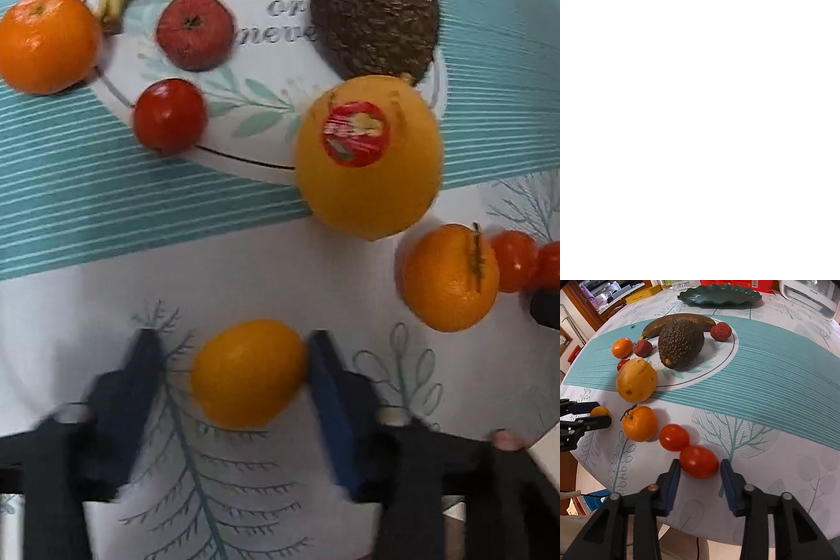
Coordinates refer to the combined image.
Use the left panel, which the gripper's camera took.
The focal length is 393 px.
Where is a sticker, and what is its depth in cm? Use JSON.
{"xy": [369, 155], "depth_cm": 10.4}
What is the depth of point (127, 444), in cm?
7.7
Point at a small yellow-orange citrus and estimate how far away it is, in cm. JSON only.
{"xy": [248, 372], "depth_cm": 10.5}
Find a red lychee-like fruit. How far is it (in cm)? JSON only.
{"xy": [194, 30], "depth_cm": 13.5}
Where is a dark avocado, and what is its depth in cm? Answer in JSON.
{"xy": [376, 11], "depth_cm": 12.4}
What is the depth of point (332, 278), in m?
0.142
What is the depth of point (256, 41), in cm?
16.7
